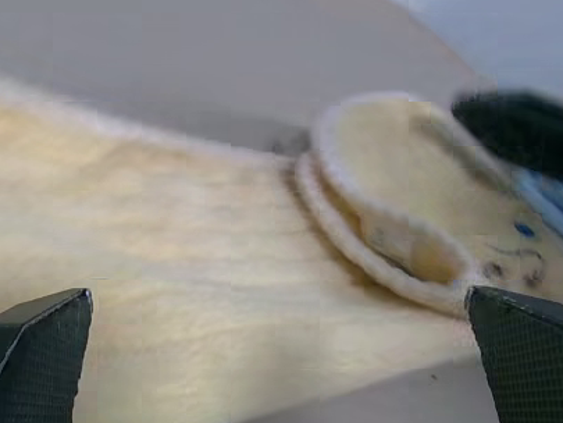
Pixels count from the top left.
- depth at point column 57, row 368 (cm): 8
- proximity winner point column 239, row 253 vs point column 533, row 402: point column 533, row 402
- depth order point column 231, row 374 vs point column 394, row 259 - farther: point column 394, row 259
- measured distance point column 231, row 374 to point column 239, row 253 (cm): 5
